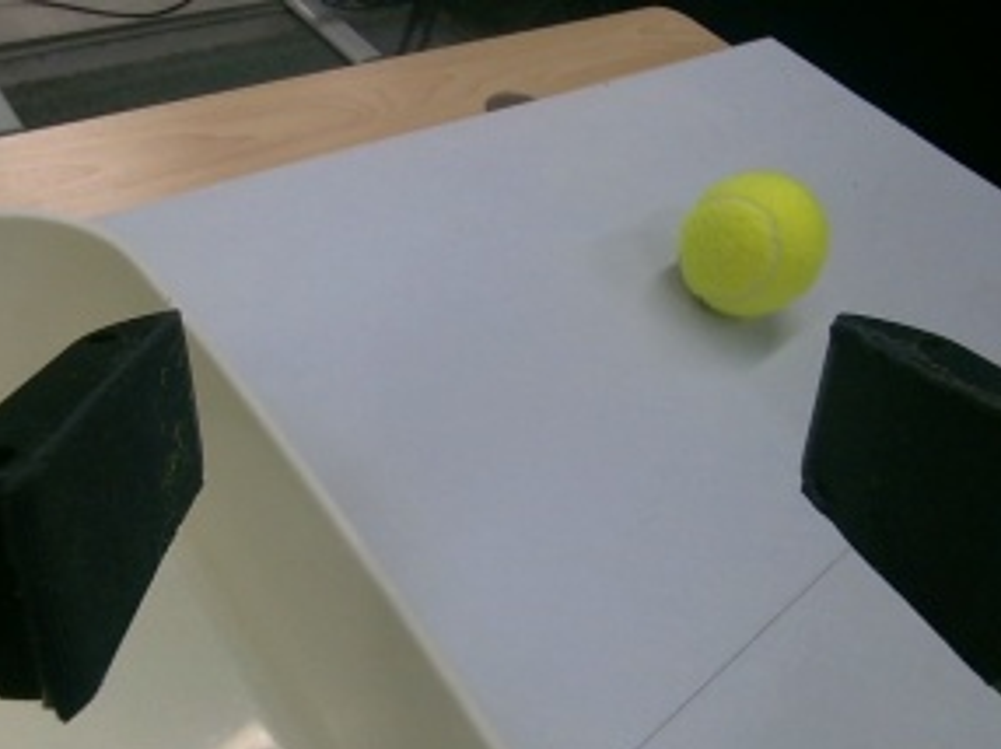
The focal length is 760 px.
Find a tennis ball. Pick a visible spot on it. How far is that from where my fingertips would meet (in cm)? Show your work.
Where the fingertips would meet: at (488, 387), depth ≈ 10.8 cm
Tennis ball: at (757, 232), depth ≈ 33.0 cm
Forward = object depth - fingertip depth = 33.0 - 10.8 = 22.2 cm
Right of the fingertips ≈ 12.7 cm
Down from the fingertips ≈ -7.7 cm
Total distance = √(forward² + right² + down²) = √(22.2² + 12.7² + (-7.7)²) = 26.7 cm
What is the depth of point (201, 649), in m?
0.225
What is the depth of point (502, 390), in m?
0.314
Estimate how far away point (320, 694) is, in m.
0.200
